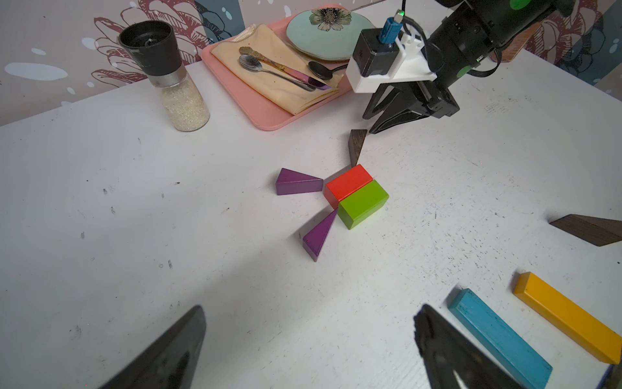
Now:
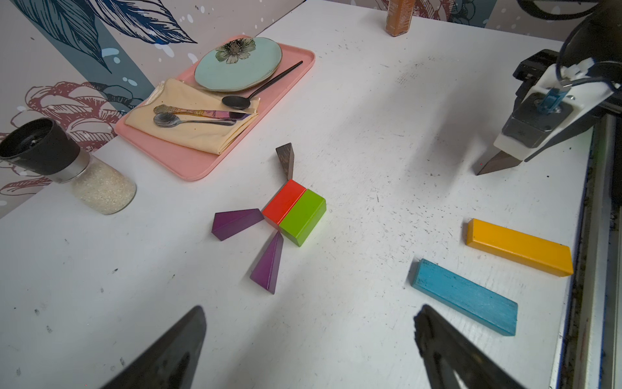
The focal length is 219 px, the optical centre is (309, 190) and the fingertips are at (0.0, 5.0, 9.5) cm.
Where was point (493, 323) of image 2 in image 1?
[523, 375]
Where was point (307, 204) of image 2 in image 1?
[371, 193]
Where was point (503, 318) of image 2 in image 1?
[534, 375]
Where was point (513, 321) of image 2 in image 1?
[544, 381]
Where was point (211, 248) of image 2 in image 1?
[266, 197]
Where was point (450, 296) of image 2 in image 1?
[487, 333]
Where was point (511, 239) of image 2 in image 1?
[563, 307]
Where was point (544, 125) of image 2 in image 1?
out of view
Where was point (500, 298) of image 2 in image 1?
[537, 355]
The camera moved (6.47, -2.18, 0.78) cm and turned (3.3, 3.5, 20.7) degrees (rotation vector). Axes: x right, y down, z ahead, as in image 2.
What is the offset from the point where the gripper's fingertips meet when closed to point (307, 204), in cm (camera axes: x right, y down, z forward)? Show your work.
Match in image 1: (371, 193)
Lens distortion: small
With the camera's turn undone = (371, 193) rotated by (-3.3, -3.5, -20.7) degrees = (356, 186)
Disparity in x = 356 - 307 = 49 px
Pixels from centre = 356 - 309 = 47 px
Depth = (focal length · move right - pixels from centre · move ahead) / disparity = (219 · 6.47 - 47 · 0.78) / 49 = (1416.93 - 36.66) / 49 = 1380.27 / 49 = 28.2 cm
Right of the camera = (x - centre x) · depth / focal length = (307 - 309) · 28.2 / 219 = -0.3 cm
Down from the camera = (y - centre y) · depth / focal length = (204 - 190) · 28.2 / 219 = 1.8 cm
Offset = (right, down, depth) - fingertips = (-0.3, 1.8, 28.2) - (0.0, 5.0, 9.5) = (-0.3, -3.2, 18.7) cm
Between the fingers? no
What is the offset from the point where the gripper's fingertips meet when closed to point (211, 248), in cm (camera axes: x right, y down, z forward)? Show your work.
Match in image 1: (266, 197)
Lens distortion: small
With the camera's turn undone = (266, 197) rotated by (-3.3, -3.5, -20.7) degrees = (260, 227)
Disparity in x = 260 - 211 = 49 px
Pixels from centre = 260 - 309 = -49 px
Depth = (focal length · move right - pixels from centre · move ahead) / disparity = (219 · 6.47 - (-49) · 0.78) / 49 = (1416.93 - (-38.22)) / 49 = 1455.15 / 49 = 29.7 cm
Right of the camera ≈ -13.4 cm
Down from the camera ≈ 7.4 cm
Offset = (right, down, depth) - fingertips = (-13.4, 7.4, 29.7) - (0.0, 5.0, 9.5) = (-13.4, 2.4, 20.2) cm
Between the fingers? no
